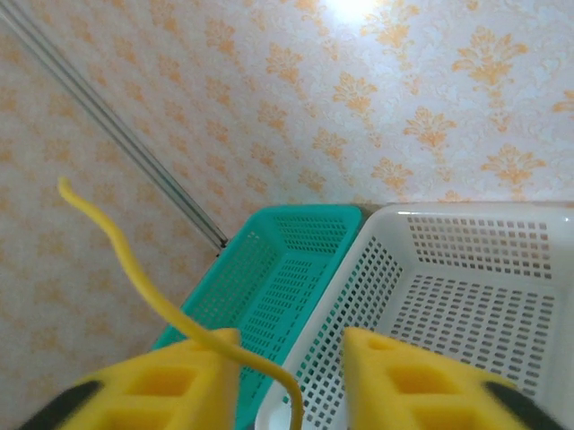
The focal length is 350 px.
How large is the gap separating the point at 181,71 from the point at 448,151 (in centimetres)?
40.3

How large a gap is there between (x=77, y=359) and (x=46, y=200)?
339 mm

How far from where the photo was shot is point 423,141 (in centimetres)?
40.7

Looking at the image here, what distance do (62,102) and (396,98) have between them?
67.0 centimetres

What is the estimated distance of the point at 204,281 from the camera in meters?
0.621

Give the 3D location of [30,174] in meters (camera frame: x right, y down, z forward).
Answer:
(-0.503, -0.073, 0.670)

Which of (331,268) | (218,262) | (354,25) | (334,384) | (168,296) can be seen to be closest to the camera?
(354,25)

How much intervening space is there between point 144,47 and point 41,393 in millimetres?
687

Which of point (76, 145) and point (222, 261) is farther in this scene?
point (76, 145)

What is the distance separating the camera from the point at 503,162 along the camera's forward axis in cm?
37.3

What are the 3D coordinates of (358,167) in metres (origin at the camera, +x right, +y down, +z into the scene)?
(0.096, -0.062, 0.496)

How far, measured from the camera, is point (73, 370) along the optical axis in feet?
2.378

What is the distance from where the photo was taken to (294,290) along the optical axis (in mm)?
636

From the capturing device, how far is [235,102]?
0.528m

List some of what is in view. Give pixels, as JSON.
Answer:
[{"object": "yellow strand", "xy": [135, 270]}]

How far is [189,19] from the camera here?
450mm

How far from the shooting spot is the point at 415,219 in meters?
0.483

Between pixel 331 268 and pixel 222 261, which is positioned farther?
pixel 222 261
